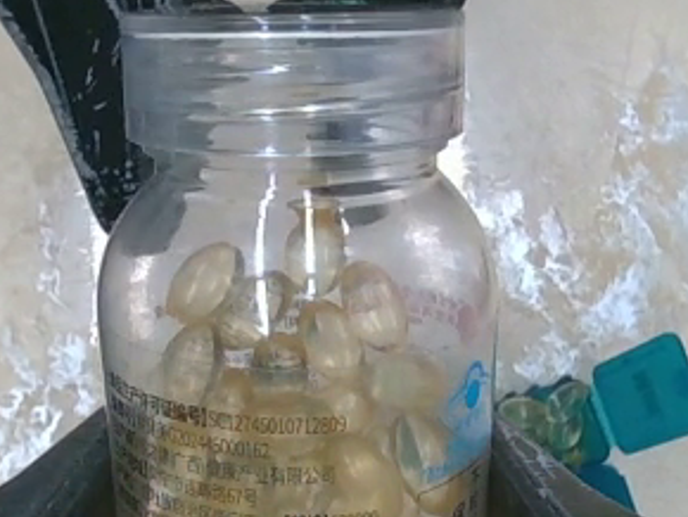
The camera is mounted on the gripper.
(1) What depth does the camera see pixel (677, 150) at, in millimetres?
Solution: 337
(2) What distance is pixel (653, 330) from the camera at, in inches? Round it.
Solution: 12
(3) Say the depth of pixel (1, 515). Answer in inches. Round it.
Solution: 4
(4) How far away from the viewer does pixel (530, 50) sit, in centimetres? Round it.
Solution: 35
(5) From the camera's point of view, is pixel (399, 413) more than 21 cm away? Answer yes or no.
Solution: no
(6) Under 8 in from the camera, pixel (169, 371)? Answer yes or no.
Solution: yes
